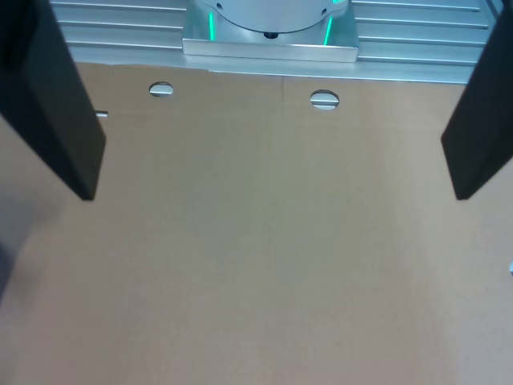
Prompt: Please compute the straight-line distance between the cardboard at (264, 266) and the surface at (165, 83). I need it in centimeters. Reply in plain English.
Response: Between the cardboard at (264, 266) and the surface at (165, 83), the distance is 24.2 cm.

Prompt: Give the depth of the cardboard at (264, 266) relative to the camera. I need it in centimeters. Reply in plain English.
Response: From the lens, the cardboard at (264, 266) is about 39.2 cm away.

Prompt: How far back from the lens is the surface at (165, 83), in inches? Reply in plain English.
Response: In this image, the depth of the surface at (165, 83) is roughly 20.7 in.

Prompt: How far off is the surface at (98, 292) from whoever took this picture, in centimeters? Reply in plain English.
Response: The z-distance from the camera to the surface at (98, 292) is 37.1 cm.

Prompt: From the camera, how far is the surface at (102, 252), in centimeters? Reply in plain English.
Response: In camera coordinates, the surface at (102, 252) has a depth of 39.2 cm.

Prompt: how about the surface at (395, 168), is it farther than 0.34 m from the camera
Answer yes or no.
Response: yes

